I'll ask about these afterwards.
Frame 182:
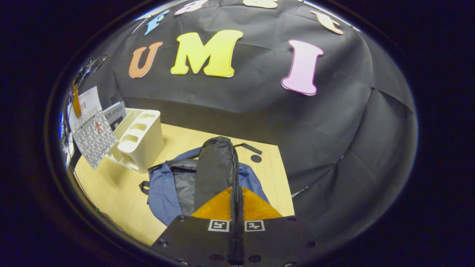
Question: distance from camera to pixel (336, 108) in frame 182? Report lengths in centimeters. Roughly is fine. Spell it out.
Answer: Forty-eight centimetres

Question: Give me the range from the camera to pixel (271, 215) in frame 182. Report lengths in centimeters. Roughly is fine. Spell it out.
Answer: Seven centimetres

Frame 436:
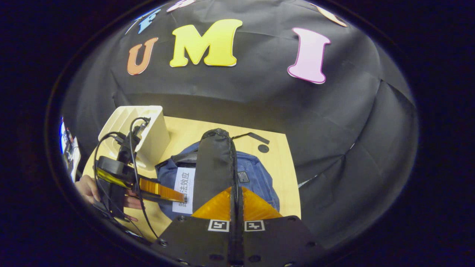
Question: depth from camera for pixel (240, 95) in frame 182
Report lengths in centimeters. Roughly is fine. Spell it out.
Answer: Fifty-six centimetres

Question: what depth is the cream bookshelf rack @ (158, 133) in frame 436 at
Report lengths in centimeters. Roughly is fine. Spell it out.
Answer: Forty-five centimetres

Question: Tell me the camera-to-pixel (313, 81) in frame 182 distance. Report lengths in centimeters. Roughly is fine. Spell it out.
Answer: Forty-five centimetres

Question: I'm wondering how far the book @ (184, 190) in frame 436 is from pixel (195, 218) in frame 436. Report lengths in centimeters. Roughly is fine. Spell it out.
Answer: Thirty-two centimetres

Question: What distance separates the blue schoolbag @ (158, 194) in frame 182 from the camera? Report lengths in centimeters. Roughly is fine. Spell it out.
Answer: Thirty centimetres

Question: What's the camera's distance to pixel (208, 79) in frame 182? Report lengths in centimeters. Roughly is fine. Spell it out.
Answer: Fifty-four centimetres

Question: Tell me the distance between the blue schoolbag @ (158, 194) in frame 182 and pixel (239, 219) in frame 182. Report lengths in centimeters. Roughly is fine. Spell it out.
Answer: Thirty-seven centimetres

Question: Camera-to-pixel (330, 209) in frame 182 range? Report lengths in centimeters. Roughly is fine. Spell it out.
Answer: Forty-two centimetres

